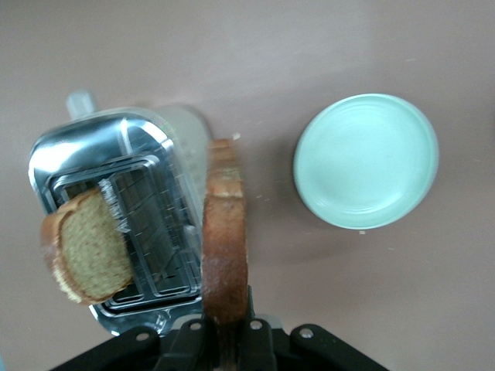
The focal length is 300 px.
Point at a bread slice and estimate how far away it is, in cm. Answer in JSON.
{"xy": [85, 251], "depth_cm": 28.1}
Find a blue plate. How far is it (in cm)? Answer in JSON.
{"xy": [366, 156], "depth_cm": 44.4}
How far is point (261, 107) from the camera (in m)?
0.437
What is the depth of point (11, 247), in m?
0.524
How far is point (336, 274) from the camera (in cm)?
51.1
